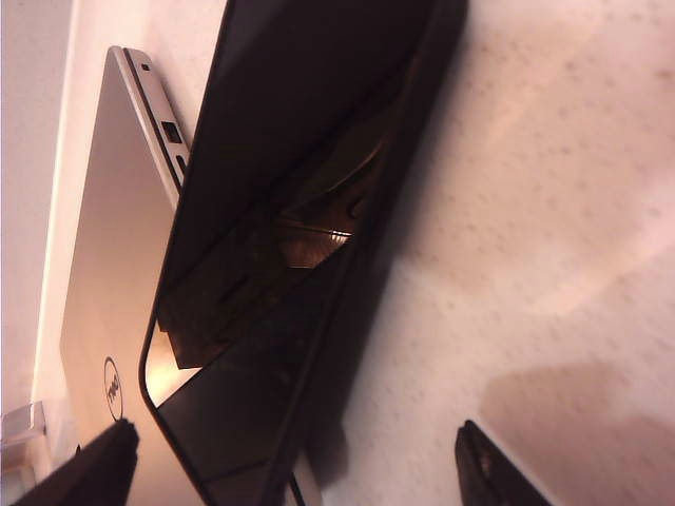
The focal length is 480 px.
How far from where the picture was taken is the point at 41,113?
1.414 ft

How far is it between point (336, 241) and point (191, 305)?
0.239 feet

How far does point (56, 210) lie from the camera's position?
0.506 metres

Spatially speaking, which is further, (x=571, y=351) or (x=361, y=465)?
(x=361, y=465)

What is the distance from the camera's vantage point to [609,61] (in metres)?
0.082

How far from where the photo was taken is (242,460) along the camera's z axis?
0.145 m

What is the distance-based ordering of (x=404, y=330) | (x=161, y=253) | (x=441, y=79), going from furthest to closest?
(x=161, y=253) → (x=404, y=330) → (x=441, y=79)

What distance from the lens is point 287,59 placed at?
0.441 ft

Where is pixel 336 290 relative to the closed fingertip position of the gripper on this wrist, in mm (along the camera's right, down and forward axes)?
(7, -27, 26)

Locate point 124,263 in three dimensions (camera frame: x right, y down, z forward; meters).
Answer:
(-0.112, 0.006, 0.246)

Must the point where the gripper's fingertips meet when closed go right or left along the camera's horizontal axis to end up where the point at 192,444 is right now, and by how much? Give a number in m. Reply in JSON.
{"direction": "left", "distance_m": 0.043}

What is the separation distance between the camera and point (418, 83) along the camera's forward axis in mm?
102

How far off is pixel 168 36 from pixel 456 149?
180mm

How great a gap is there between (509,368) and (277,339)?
65 millimetres

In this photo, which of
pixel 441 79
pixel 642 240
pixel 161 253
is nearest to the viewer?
pixel 642 240

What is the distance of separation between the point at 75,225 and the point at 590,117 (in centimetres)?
45.0

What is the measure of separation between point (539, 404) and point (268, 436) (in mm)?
76

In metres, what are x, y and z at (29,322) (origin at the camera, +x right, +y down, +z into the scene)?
(-0.441, 0.099, 0.675)

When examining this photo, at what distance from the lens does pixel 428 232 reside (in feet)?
0.379

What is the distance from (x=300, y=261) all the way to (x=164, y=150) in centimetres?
10.9

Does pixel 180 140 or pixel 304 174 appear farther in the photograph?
pixel 180 140

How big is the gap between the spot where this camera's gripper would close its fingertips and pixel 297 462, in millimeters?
67

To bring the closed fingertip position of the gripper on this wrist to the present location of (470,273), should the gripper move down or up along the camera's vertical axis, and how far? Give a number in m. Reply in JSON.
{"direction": "up", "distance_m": 0.032}

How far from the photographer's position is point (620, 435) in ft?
0.277

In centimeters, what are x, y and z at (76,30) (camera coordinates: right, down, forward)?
(-20.2, -16.8, 36.4)

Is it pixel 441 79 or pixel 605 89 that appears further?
pixel 441 79

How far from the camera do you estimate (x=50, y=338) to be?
629 millimetres
